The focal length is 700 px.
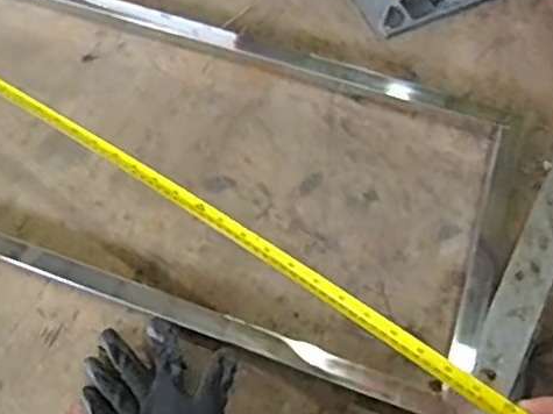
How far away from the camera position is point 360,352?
738 mm

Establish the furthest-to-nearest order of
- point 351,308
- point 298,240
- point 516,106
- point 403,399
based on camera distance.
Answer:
point 516,106, point 298,240, point 403,399, point 351,308

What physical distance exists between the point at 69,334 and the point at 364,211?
1.162ft

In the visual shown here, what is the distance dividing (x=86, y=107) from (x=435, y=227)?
426 mm

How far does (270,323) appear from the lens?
74.1 cm

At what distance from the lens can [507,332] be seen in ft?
2.510

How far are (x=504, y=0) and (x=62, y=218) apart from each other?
631 millimetres

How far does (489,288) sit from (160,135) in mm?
397

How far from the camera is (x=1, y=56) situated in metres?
0.835

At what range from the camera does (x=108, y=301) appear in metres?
0.728

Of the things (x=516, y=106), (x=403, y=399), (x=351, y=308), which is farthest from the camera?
(x=516, y=106)

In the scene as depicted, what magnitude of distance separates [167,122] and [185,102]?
36 millimetres

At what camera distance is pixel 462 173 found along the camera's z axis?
0.841 meters

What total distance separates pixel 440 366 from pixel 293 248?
229 mm

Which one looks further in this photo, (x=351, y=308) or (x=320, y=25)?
(x=320, y=25)

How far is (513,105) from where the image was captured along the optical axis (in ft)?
2.935

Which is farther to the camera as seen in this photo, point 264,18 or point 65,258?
point 264,18

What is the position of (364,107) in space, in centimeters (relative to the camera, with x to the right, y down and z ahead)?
(10.4, -12.0, 86.4)

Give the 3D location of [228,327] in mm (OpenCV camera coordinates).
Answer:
(-49, 122, 711)

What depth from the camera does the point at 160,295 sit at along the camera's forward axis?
720mm

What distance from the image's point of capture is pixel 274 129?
837 millimetres

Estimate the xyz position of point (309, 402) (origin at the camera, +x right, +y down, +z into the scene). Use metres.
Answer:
(0.030, 0.191, 0.700)
